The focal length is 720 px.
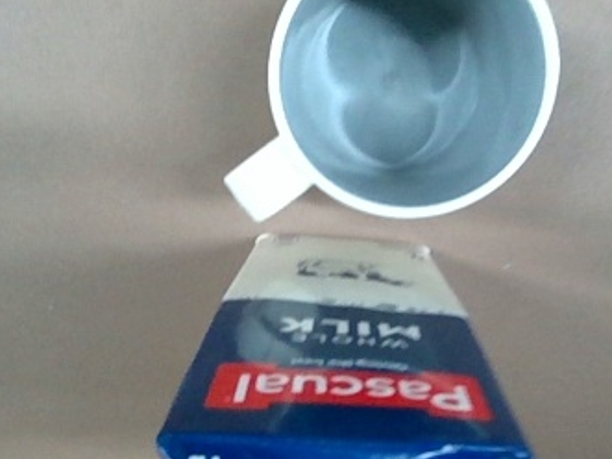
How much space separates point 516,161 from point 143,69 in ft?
0.544

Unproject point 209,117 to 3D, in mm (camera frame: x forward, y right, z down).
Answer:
(304, -39, -46)

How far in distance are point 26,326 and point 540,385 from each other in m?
0.232

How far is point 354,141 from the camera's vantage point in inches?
11.71

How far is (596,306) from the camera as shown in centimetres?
30.8

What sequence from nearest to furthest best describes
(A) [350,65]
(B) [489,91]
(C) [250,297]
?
1. (C) [250,297]
2. (B) [489,91]
3. (A) [350,65]

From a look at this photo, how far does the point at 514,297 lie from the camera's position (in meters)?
0.309

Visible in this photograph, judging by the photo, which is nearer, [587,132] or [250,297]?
[250,297]

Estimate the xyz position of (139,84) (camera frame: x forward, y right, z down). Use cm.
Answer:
(30.3, -6.7, -5.9)

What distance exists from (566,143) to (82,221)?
0.683 feet

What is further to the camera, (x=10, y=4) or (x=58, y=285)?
(x=58, y=285)

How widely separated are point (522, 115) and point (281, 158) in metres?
0.076

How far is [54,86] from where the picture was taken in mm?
306

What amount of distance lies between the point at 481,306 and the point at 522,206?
4.7cm

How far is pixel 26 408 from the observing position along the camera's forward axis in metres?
0.333

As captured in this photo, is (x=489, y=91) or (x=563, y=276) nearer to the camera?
(x=489, y=91)

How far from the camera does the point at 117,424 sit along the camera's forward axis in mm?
332

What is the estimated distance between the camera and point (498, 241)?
1.001ft

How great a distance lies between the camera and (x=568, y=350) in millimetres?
312

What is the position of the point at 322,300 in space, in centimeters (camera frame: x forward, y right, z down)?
(20.9, 0.5, 2.1)

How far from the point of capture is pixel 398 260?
0.277m

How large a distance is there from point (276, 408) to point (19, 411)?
0.231 metres

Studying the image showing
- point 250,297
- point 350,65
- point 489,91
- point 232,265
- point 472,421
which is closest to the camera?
point 472,421
